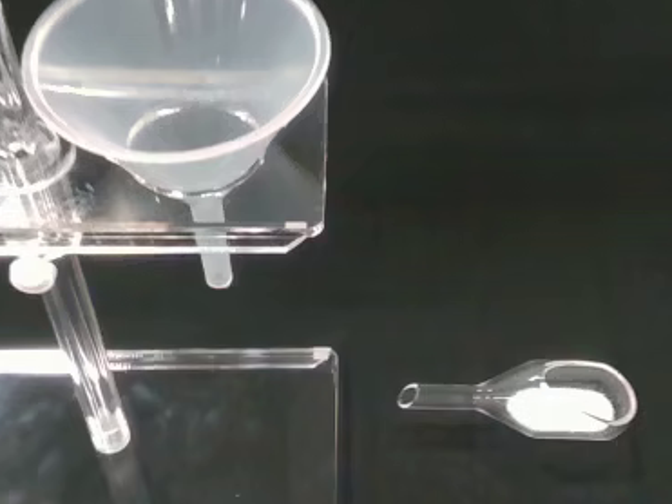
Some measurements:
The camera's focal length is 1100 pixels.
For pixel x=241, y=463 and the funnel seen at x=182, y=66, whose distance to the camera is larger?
Pixel x=241, y=463 sits farther back.
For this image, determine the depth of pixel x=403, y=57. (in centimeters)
I'd say 67.5 centimeters.
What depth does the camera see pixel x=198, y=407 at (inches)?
I'd estimate 20.1 inches.
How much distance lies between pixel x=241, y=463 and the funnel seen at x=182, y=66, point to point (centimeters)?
Best guess: 19.9 centimeters.
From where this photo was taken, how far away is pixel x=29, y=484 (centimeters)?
About 48.7 centimeters from the camera.
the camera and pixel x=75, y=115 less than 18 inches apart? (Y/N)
Y
